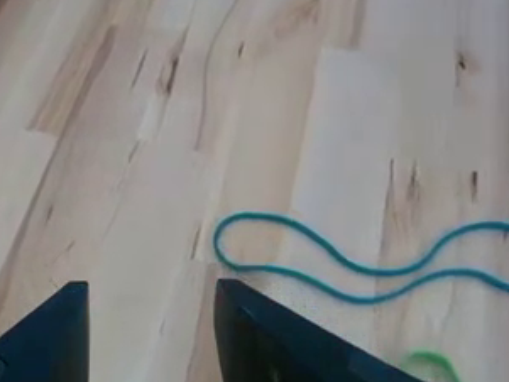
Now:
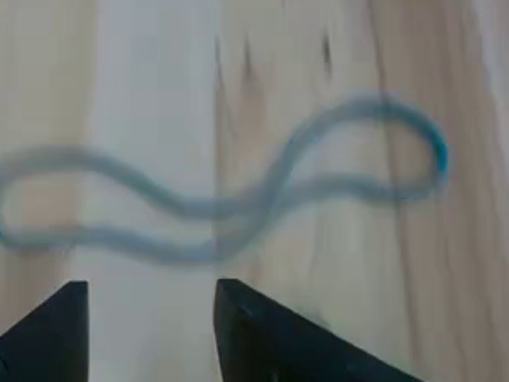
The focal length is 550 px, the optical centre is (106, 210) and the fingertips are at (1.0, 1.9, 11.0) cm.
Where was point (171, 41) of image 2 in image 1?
[358, 154]
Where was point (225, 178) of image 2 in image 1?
[387, 252]
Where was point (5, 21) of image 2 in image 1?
[239, 118]
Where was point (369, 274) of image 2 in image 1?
[486, 337]
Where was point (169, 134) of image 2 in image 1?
[350, 215]
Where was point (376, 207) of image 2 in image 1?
[498, 293]
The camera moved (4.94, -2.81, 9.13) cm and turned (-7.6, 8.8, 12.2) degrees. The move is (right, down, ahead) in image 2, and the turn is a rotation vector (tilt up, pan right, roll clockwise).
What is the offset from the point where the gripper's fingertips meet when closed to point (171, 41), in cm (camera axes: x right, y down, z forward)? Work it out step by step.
Match in image 1: (358, 154)
Lens distortion: small
With the camera's turn undone = (358, 154) rotated by (7.6, -8.8, -12.2) degrees = (243, 42)
Shift in x = 243 - 171 = 72 px
Pixels from centre = 243 - 106 = 137 px
Depth = (focal length * move right - pixels from centre * move ahead) / shift = (550 * 4.94 - 137 * 9.13) / 72 = (2717 - 1250.81) / 72 = 1466.19 / 72 = 20.4 cm
Right of the camera = (x - centre x) * depth / focal length = (171 - 106) * 20.4 / 550 = 2.4 cm
Down from the camera = (y - centre y) * depth / focal length = (41 - 210) * 20.4 / 550 = -6.3 cm
From the fingertips = (right, down, depth) - fingertips = (2.4, -6.3, 20.4) - (1.0, 1.9, 11.0) = (1.4, -8.2, 9.4) cm
Between the fingers? no
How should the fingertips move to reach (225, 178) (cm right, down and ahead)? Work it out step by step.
Match in image 1: (387, 252)
Lens distortion: small
With the camera's turn undone = (387, 252) rotated by (7.6, -8.8, -12.2) degrees = (284, 131)
Shift in x = 284 - 225 = 59 px
Pixels from centre = 284 - 106 = 178 px
Depth = (focal length * move right - pixels from centre * move ahead) / shift = (550 * 4.94 - 178 * 9.13) / 59 = (2717 - 1625.14) / 59 = 1091.86 / 59 = 18.5 cm
Right of the camera = (x - centre x) * depth / focal length = (225 - 106) * 18.5 / 550 = 4.0 cm
Down from the camera = (y - centre y) * depth / focal length = (178 - 210) * 18.5 / 550 = -1.1 cm
From the fingertips = (right, down, depth) - fingertips = (4.0, -1.1, 18.5) - (1.0, 1.9, 11.0) = (3.0, -3.0, 7.5) cm
Between the fingers? no
